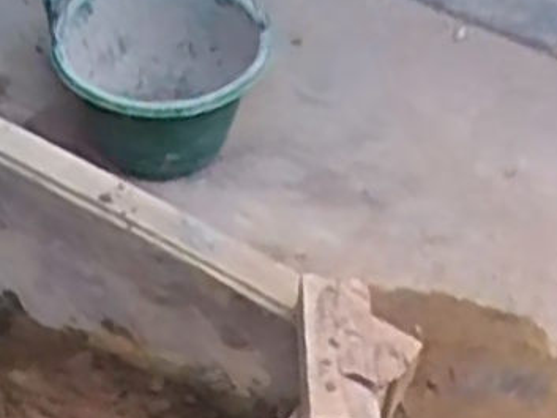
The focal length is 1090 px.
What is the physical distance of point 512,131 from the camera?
1.47 m

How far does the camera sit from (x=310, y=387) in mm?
771

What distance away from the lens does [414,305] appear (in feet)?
4.17

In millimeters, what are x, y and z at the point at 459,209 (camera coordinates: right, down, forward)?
(224, 0, 1375)

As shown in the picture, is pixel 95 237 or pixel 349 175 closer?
pixel 95 237

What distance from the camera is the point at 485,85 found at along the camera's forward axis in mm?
1520

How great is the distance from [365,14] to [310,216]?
1.278ft

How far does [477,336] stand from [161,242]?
1.546ft

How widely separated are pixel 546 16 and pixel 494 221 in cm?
40.8

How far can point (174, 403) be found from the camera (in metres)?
1.00

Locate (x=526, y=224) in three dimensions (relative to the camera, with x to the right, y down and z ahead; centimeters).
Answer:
(30.1, 1.9, 136.1)

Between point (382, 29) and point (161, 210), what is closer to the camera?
point (161, 210)

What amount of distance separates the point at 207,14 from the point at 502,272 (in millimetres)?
514

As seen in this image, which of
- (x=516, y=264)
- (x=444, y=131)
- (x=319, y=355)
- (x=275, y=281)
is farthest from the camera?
(x=444, y=131)

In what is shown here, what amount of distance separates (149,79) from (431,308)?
1.581 feet

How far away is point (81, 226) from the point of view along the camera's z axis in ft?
3.16

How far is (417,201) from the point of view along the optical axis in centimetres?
137.9

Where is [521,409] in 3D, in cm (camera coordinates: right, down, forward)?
(25.6, 21.2, 118.6)

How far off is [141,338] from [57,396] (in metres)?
0.10

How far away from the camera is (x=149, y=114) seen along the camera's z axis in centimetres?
127.2

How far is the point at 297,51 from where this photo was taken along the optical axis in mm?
1526

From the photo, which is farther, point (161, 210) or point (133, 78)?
point (133, 78)

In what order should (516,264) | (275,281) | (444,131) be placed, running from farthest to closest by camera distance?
1. (444,131)
2. (516,264)
3. (275,281)
